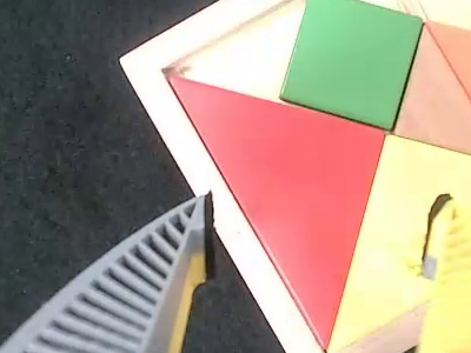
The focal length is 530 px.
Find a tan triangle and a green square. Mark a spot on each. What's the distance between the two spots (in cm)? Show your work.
Tan triangle: at (440, 120), depth ≈ 16.0 cm
Green square: at (351, 55), depth ≈ 16.1 cm
Offset in the image plane ≈ 3.3 cm
Depth offset = 16.1 - 16.0 = 0.1 cm
Total distance = √(offset in the image plane² + depth offset²) = √(3.3² + 0.1²) = 3.3 cm
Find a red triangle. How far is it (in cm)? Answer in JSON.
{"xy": [289, 174], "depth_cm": 16.2}
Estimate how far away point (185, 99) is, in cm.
16.6
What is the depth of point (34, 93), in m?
0.174
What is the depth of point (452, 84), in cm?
16.0
